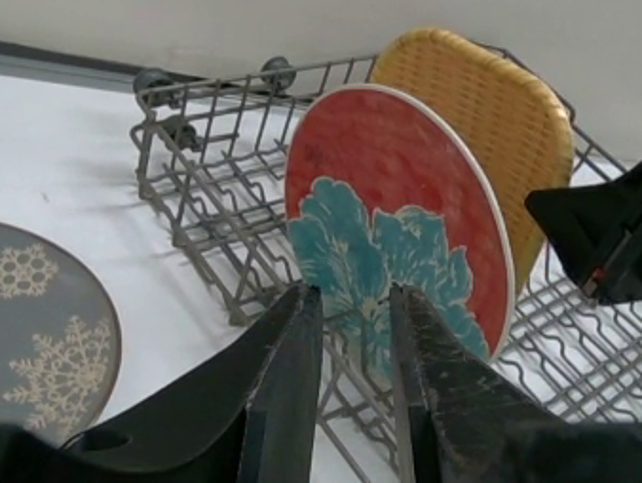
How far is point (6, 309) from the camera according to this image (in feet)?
1.62

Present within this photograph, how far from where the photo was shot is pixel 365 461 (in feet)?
1.63

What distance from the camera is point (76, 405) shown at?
1.489 feet

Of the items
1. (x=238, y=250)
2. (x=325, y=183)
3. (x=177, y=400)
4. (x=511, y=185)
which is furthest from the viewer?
(x=238, y=250)

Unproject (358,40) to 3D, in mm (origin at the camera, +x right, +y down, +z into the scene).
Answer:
(38, -206, 755)

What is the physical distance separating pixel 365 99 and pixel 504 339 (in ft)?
0.55

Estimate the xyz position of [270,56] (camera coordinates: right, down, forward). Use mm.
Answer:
(-50, -187, 752)

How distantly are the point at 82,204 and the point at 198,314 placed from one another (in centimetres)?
13.4

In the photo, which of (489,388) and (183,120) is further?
(183,120)

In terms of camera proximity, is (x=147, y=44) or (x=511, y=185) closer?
(x=511, y=185)

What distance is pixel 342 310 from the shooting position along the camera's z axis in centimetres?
55.1

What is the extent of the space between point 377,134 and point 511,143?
98mm

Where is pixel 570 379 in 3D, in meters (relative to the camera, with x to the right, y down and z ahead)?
(0.205, 0.113, 0.598)

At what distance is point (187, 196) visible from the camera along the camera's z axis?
2.023 feet

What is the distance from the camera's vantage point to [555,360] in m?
0.61

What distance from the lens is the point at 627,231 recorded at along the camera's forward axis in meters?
0.40

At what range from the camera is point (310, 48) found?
29.69 inches

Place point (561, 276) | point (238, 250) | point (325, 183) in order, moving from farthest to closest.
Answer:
point (561, 276) → point (238, 250) → point (325, 183)

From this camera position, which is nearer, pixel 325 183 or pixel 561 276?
pixel 325 183

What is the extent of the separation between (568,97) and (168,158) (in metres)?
0.48

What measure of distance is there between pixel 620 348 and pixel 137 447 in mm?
635

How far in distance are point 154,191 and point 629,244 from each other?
14.81 inches

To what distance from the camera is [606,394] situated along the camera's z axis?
23.55 inches
